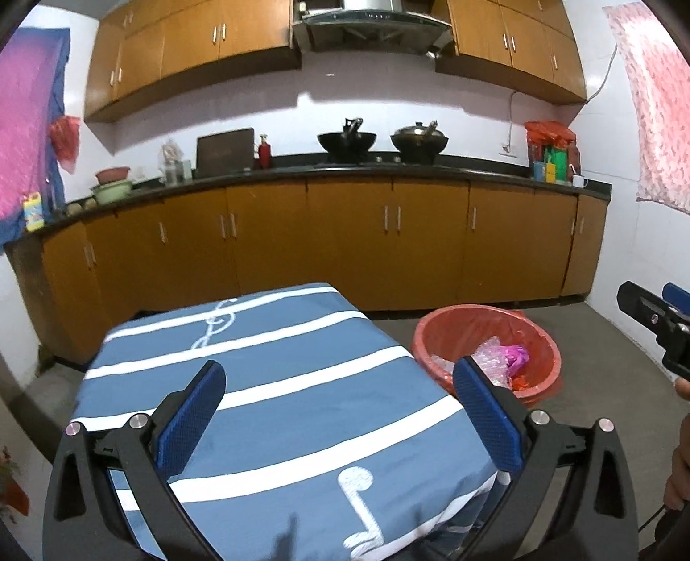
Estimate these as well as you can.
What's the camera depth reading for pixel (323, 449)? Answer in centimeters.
25.9 cm
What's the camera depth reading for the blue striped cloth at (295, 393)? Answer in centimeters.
34.1 cm
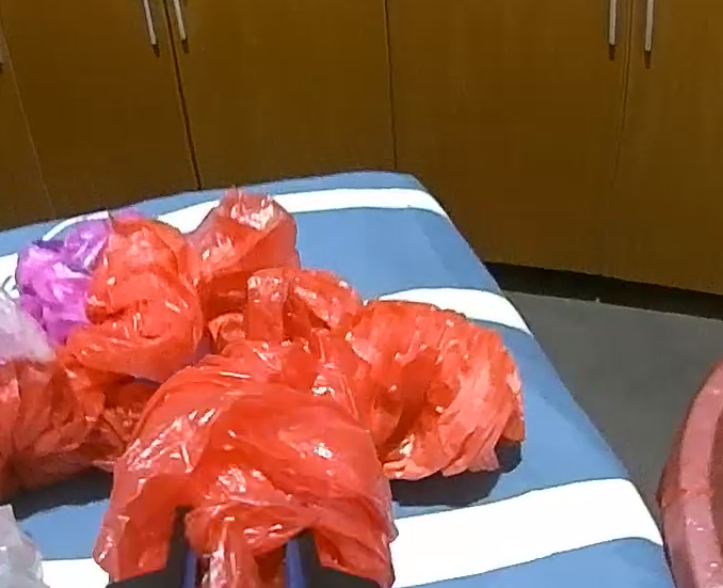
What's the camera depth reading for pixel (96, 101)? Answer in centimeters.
114.9 cm
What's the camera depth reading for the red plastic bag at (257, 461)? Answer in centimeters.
11.1 cm
